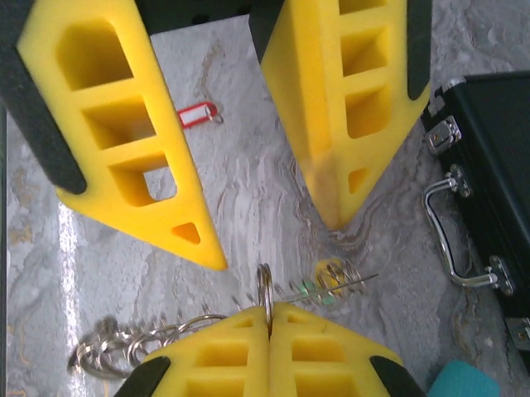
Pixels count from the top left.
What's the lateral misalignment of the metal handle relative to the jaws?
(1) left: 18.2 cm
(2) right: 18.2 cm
2
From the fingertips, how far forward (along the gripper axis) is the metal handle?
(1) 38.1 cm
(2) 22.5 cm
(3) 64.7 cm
2
